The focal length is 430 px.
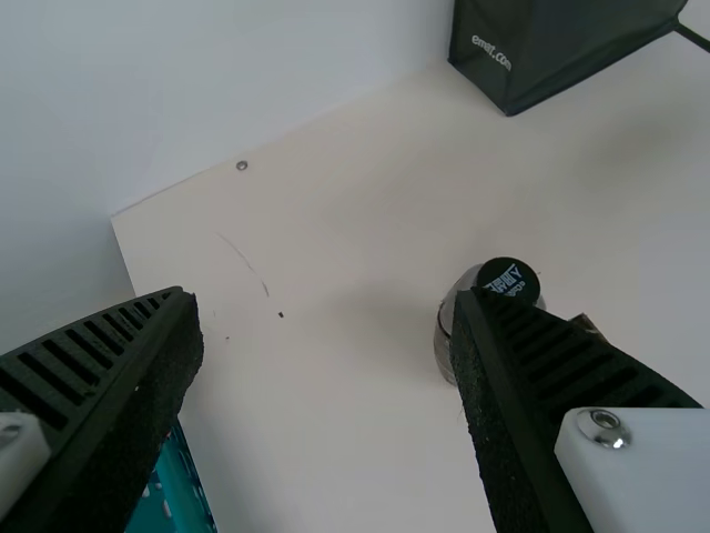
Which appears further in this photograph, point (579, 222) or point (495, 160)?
point (495, 160)

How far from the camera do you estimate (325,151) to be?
1.764 feet

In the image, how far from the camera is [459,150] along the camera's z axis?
52.2cm

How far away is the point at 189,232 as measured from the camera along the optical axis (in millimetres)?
500

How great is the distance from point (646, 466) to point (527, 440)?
1.6 centimetres

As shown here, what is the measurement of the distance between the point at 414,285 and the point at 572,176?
0.229 metres

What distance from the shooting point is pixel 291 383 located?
1.353ft

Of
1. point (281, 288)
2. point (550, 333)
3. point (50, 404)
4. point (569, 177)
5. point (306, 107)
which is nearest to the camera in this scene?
point (50, 404)

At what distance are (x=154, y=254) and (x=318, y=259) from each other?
0.190 meters

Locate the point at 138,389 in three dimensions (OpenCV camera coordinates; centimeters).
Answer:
(-4.2, 2.5, 8.3)

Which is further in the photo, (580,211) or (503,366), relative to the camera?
(580,211)

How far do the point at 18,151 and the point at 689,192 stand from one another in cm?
69.3

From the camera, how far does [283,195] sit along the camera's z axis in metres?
0.512

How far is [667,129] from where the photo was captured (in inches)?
20.17

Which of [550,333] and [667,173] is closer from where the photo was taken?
[550,333]

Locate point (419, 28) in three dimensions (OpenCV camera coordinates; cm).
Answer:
(8.1, -28.7, 53.4)

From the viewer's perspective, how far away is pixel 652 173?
0.486 m

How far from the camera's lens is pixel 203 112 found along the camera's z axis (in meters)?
0.478

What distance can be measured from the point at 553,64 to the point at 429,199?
222mm

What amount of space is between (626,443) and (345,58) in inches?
20.80

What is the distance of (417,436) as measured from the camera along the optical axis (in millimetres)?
382

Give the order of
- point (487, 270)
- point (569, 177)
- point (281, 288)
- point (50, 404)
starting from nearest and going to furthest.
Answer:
point (50, 404) → point (487, 270) → point (281, 288) → point (569, 177)

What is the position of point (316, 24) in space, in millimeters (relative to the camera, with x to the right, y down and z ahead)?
(-41, -254, 465)
